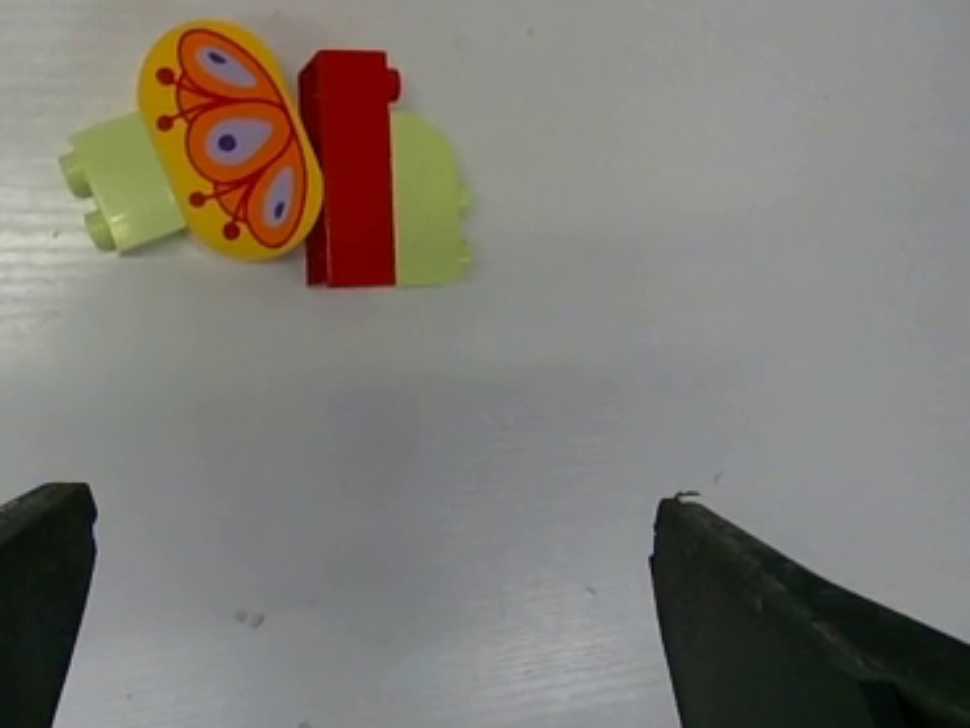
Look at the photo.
(1) Is the red lego near 346,88 still farther away than 3 inches along the line the tool tip is pointing? (yes/no)
Solution: Yes.
(2) Is the pale green lego near 112,167 still farther away than 2 inches along the line the tool tip is pointing? (yes/no)
Solution: Yes.
